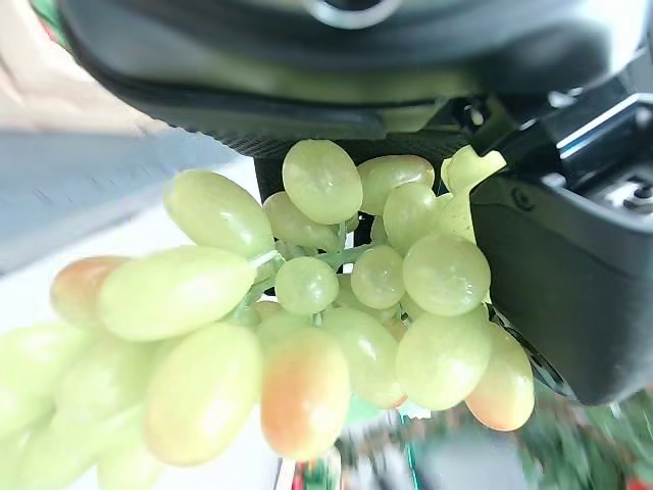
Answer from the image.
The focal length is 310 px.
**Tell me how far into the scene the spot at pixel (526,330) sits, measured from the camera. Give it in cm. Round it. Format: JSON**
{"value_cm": 8}

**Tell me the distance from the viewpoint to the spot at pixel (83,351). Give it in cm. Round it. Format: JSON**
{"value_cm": 7}

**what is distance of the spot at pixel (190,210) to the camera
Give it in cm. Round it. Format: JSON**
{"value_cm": 8}

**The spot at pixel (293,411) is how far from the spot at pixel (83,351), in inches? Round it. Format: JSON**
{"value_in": 2}

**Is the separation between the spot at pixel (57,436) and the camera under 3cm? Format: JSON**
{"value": false}

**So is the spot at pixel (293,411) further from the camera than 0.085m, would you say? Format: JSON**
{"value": false}

